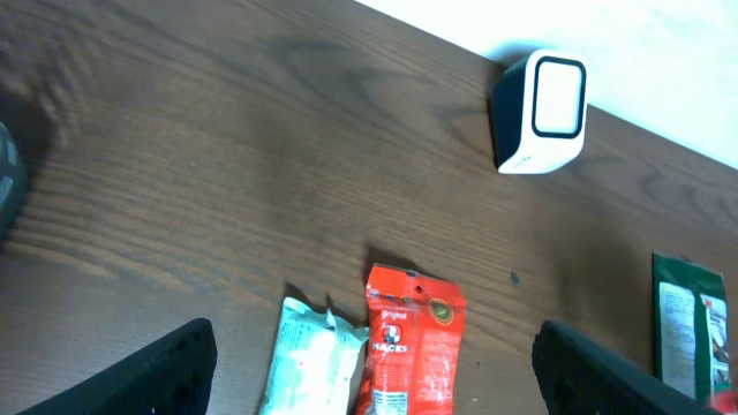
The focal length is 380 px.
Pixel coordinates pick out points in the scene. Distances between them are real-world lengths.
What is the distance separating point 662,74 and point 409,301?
1.388 ft

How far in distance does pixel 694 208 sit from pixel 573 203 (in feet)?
0.795

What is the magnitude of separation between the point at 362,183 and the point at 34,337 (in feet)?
0.974

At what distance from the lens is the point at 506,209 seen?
448 millimetres

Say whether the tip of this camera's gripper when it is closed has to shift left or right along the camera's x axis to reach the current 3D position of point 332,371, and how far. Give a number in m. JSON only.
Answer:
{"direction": "left", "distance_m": 0.032}

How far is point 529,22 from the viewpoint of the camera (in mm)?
420

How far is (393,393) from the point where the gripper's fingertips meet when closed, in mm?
261

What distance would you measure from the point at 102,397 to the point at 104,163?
0.325m

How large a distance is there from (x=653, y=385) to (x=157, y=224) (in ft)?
1.146

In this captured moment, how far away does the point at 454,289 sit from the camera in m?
0.393

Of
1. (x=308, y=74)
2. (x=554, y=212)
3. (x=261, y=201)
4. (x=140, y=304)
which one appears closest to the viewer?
(x=140, y=304)

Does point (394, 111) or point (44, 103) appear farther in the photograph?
point (394, 111)

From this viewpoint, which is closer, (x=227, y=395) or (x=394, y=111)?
(x=227, y=395)

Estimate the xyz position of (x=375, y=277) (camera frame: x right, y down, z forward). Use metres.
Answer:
(0.003, 0.064, 0.346)

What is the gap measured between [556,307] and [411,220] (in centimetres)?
21.0

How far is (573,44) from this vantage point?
439 millimetres

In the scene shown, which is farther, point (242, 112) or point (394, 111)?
point (394, 111)

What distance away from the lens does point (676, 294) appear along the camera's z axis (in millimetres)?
495

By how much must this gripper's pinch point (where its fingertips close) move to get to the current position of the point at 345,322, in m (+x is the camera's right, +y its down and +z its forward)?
(-0.023, 0.071, 0.250)

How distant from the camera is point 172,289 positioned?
1.037 feet

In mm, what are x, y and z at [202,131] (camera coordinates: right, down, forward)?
(-159, -71, 350)

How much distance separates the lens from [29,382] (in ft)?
0.899

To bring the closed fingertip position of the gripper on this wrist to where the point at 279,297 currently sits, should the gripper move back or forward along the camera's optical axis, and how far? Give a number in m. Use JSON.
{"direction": "forward", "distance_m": 0.248}

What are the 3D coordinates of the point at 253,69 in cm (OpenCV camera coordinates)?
(-12.0, -14.0, 37.8)

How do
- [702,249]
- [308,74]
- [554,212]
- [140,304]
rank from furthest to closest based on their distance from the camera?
[702,249] > [554,212] > [308,74] > [140,304]

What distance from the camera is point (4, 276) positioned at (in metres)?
0.281

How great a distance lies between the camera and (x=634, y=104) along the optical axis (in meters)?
0.520
